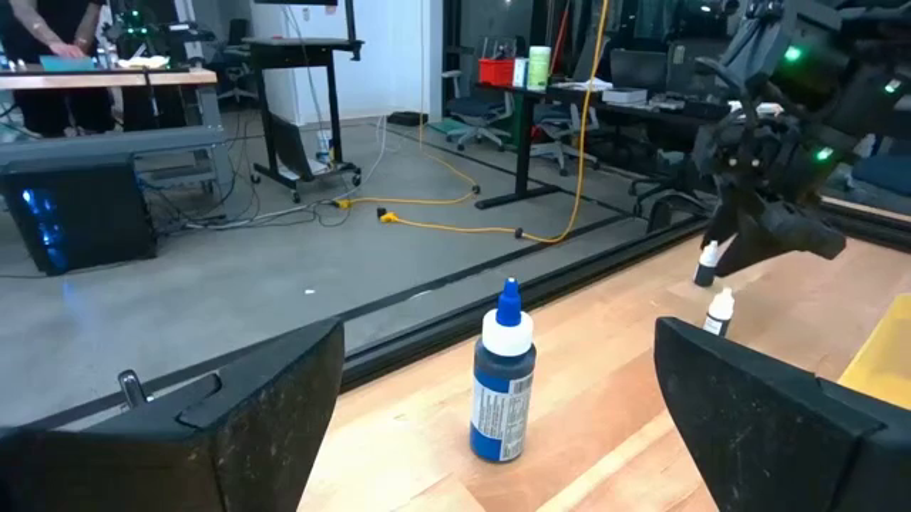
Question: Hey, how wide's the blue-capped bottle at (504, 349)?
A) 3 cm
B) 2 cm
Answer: A

